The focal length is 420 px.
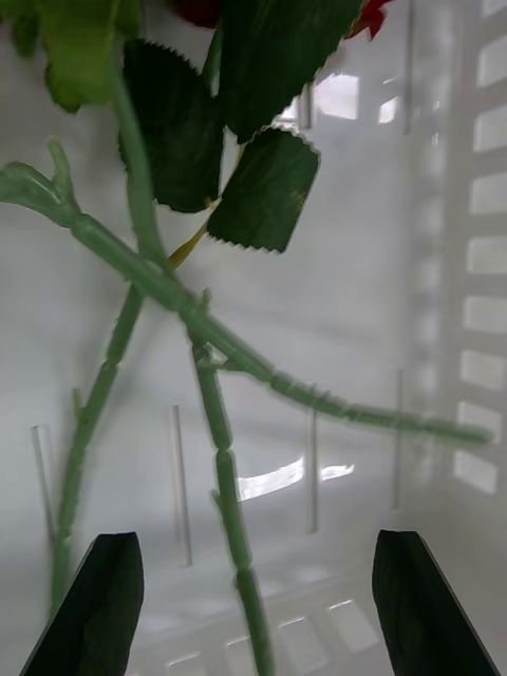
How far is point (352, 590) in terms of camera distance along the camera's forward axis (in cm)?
20.0

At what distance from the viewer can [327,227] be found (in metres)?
0.17

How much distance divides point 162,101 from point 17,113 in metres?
0.07

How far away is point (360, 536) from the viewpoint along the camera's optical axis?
204 mm

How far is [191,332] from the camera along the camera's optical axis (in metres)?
0.17

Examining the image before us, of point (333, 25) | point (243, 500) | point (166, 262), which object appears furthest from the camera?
point (243, 500)

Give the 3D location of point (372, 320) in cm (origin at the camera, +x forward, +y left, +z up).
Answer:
(18.8, -5.6, 0.9)

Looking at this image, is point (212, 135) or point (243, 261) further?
point (243, 261)

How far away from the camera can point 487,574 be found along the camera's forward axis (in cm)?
18.7

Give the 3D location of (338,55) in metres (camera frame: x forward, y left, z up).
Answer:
(0.163, -0.036, 0.113)

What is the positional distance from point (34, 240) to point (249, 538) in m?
0.15

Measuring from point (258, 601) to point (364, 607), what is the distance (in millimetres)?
51

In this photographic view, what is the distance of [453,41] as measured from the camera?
0.17 m

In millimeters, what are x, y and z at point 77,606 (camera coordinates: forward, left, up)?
(81, 34, -53)

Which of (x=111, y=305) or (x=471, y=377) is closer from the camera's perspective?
(x=111, y=305)

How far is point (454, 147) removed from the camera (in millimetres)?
180

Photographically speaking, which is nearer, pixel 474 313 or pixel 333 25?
pixel 333 25

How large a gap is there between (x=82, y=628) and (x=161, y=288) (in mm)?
105

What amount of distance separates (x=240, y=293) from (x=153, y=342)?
0.129ft

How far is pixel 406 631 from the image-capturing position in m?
0.09

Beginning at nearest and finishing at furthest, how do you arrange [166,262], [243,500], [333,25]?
[333,25] → [166,262] → [243,500]

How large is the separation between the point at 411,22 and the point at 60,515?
246 mm

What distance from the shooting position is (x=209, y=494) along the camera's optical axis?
6.98 inches
